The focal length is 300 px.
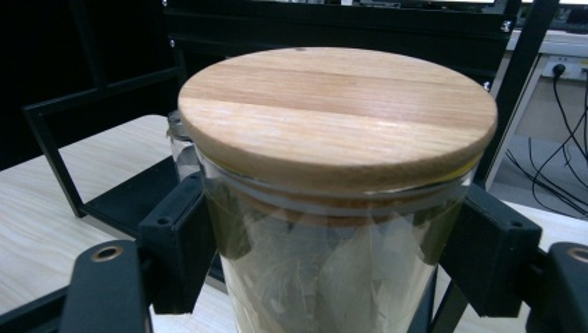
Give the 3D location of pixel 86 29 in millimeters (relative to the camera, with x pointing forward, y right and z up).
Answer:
(312, -216, 143)

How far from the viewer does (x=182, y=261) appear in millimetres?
73

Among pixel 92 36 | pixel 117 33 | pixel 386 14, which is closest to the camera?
pixel 386 14

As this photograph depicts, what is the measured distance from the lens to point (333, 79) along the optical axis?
7.6 centimetres

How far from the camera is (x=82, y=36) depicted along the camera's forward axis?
0.312 metres

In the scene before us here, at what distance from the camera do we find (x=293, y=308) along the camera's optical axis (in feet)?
0.226

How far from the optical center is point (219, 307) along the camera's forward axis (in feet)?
0.865

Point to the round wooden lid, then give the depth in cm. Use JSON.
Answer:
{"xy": [339, 110], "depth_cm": 6.2}

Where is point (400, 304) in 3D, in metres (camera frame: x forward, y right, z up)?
(0.071, 0.025, -0.033)

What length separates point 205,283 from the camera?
0.284 metres

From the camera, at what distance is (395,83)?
0.074 m

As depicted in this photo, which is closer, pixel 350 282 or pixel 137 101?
pixel 350 282

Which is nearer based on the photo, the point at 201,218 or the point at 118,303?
the point at 118,303

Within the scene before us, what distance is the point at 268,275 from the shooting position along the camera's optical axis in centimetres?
6.6

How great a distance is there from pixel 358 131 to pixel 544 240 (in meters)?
0.417

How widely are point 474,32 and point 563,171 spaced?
6.561 feet

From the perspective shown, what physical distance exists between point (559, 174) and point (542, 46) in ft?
2.943

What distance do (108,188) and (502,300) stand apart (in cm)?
45.4
